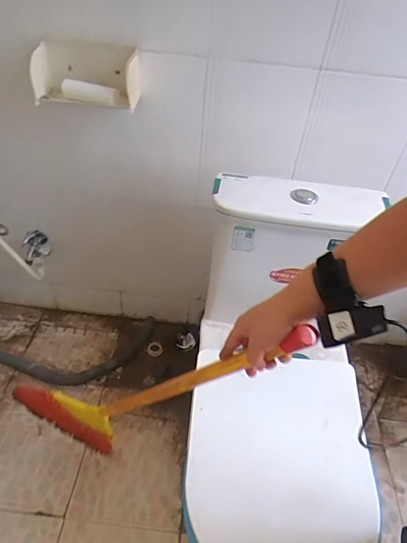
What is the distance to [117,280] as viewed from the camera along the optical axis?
4.793 ft

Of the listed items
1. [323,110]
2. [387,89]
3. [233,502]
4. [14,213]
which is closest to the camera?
[233,502]

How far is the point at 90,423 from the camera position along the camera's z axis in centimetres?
98.8

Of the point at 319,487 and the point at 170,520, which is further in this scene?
the point at 170,520

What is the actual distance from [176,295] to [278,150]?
0.640 metres

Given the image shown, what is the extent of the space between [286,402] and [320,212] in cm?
40.4

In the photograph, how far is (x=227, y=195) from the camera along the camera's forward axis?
0.845 meters

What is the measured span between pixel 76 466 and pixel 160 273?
26.04 inches

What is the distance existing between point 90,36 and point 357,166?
0.810m

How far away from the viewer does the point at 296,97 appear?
96.9cm

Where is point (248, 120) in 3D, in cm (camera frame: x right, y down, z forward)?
(11.8, -39.5, 104.8)

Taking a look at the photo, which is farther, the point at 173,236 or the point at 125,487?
the point at 173,236

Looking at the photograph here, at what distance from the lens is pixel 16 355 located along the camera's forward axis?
1398mm

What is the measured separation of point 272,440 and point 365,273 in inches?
20.35

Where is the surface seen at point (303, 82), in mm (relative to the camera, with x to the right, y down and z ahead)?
(228, -429, 910)

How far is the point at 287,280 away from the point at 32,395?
27.52 inches

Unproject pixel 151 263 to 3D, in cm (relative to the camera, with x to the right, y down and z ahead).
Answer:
(-18.3, -2.7, 142.1)

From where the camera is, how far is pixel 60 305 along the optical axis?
1533mm

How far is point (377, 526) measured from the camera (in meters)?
0.705

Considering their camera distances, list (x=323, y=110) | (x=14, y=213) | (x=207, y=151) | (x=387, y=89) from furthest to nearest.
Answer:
(x=14, y=213) > (x=207, y=151) > (x=323, y=110) > (x=387, y=89)

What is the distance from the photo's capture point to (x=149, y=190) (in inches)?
47.08

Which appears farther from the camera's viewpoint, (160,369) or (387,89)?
(160,369)

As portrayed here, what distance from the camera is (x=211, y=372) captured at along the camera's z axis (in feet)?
1.942
